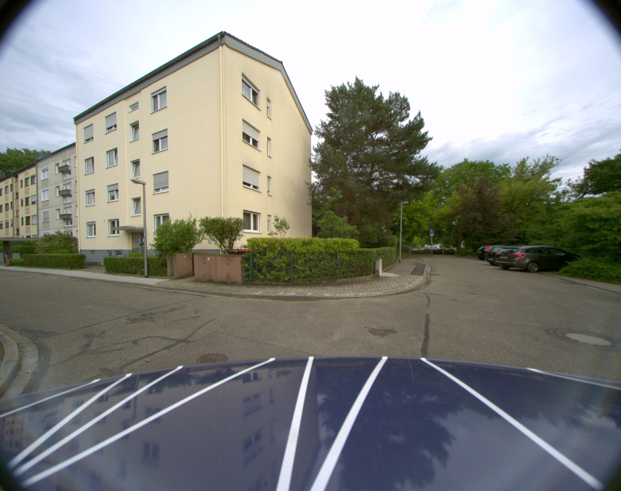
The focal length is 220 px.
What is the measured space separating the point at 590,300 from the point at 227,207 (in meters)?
14.7

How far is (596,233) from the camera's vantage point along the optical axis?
33.2 feet

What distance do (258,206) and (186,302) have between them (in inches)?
354

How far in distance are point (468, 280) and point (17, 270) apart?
1208 inches

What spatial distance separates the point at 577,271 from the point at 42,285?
2507 centimetres

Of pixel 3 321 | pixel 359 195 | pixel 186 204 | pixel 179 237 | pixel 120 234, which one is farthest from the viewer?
pixel 120 234

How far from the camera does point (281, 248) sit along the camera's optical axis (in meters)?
8.61

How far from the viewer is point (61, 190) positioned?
26.2m

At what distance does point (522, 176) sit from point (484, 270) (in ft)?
81.6

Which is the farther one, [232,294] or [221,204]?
[221,204]

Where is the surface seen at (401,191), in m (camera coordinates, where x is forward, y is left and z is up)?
(17.44, -7.15, 4.48)

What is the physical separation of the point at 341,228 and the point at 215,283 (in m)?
7.59

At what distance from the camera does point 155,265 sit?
32.8 ft

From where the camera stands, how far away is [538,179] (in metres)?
28.6

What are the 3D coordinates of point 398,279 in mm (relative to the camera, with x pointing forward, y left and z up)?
(9847, -3913, -1413)

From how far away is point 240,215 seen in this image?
12.9 meters

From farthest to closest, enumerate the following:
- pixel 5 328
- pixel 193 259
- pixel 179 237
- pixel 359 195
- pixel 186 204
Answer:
pixel 359 195 → pixel 186 204 → pixel 179 237 → pixel 193 259 → pixel 5 328

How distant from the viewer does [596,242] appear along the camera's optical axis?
1002cm

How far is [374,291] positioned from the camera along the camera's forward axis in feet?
25.1

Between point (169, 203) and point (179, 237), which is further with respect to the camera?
point (169, 203)

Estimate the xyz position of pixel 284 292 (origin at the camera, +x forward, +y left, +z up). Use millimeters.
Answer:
(7280, 925, -1487)

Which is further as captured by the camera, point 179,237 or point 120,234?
point 120,234

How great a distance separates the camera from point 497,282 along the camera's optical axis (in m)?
9.65
